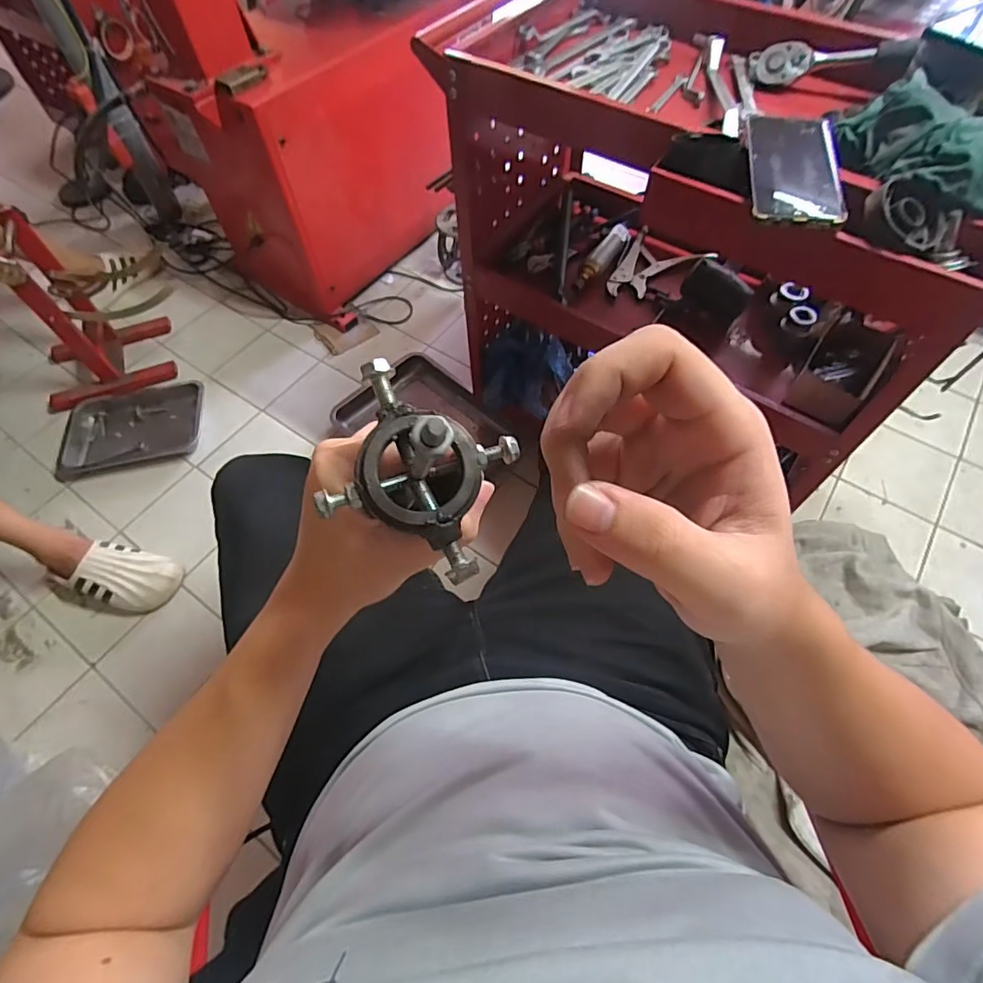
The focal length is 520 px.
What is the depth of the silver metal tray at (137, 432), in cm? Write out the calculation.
Opposite edges: (59, 447), (201, 416)
Actual size across the view ≈ 34.7 cm
Apparent size = √((201 - 59)² + (447 - 416)²) = 145 px
Depth = focal length × actual size / apparent size = 520 × 34.7 / 145 = 124.4 cm
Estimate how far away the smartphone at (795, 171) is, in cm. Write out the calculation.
Opposite edges: (795, 118), (795, 223)
Actual size across the view ≈ 9.8 cm
Apparent size = 223 - 118 = 105 px
Depth = focal length × actual size / apparent size = 520 × 9.8 / 105 = 48.5 cm
